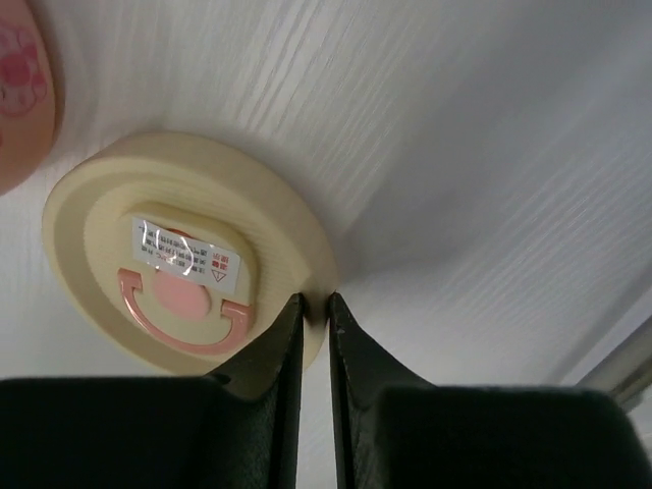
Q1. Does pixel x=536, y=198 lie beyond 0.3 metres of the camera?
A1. no

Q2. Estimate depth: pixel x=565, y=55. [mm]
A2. Roughly 98 millimetres from the viewpoint.

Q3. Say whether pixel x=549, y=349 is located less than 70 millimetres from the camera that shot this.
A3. no

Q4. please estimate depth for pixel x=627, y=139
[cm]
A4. About 10.5 centimetres from the camera.

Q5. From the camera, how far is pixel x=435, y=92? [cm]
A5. I'd say 10.9 centimetres.

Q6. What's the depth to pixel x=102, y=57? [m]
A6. About 0.124 metres.

